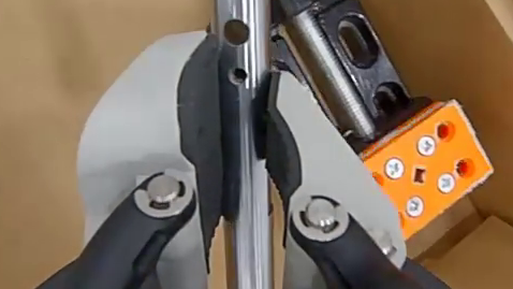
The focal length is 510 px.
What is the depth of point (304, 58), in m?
0.211
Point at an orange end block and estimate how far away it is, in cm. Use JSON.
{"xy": [429, 162], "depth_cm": 18.4}
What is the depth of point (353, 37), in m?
0.220
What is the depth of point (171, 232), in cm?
8.7
